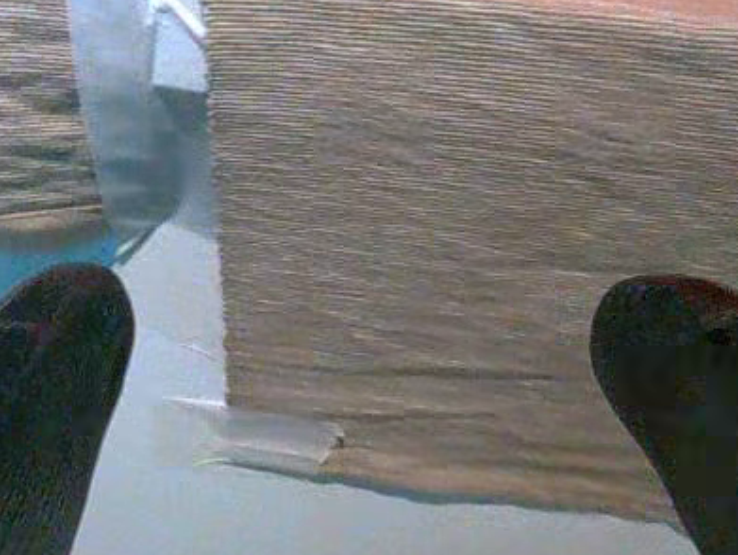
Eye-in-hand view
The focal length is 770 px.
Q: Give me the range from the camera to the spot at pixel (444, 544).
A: 33.2cm
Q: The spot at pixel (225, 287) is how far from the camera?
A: 25.5cm
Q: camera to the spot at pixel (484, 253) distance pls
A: 23.2cm
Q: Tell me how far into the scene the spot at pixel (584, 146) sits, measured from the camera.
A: 20.9cm
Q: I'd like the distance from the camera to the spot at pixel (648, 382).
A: 9.5cm
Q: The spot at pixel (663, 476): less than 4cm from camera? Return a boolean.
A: false
